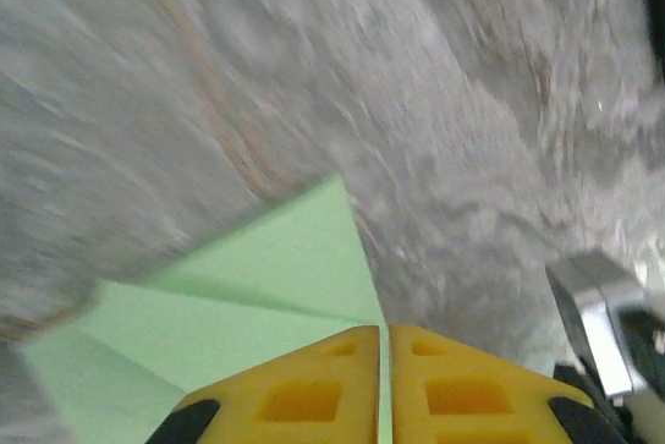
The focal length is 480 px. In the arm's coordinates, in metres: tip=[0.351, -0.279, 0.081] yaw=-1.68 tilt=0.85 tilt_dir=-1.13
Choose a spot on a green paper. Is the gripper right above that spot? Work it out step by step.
Green paper: pixel (284, 283)
Going straight down, the gripper lands at: (228, 284)
Error right in the image ≈ 0.019 m
Error up in the image ≈ -0.004 m
Image right, in the arm's axes = (cos(yaw), sin(yaw)) = (cos(-1.68), sin(-1.68)) = (-0.109, -0.994)
Image up, in the arm's axes = (-sin(yaw), cos(yaw)) = (0.994, -0.109)
Move = error right * image right + error up * image up = 0.019 * (-0.109, -0.994) + (-0.004) * (0.994, -0.109) = (-0.006, -0.018) m
New position = tip + move = (0.351, -0.279) + (-0.006, -0.018) = (0.345, -0.297) m
Distance to move = sqrt((-0.006)^2 + (-0.018)^2) = 0.019 m
Lined up (within 0.02 m)? 0.019 < 0.02, so yes
